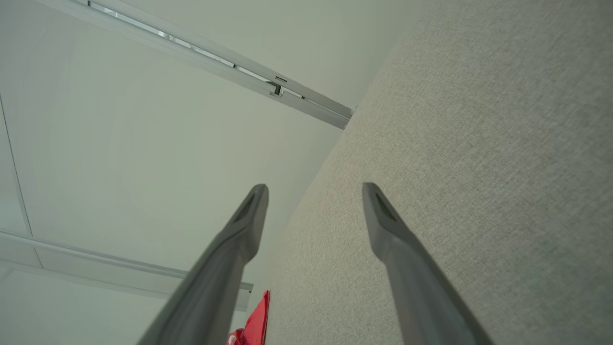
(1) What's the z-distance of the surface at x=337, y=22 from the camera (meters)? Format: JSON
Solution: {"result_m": 0.599}
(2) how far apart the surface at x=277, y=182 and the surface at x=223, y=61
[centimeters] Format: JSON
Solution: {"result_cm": 41.4}
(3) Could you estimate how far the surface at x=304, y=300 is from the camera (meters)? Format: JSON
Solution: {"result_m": 0.329}
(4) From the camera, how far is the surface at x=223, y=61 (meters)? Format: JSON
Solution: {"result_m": 0.644}
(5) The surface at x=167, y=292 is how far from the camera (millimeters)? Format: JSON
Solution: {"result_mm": 1015}
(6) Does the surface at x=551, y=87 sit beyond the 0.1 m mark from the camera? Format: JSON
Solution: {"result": true}
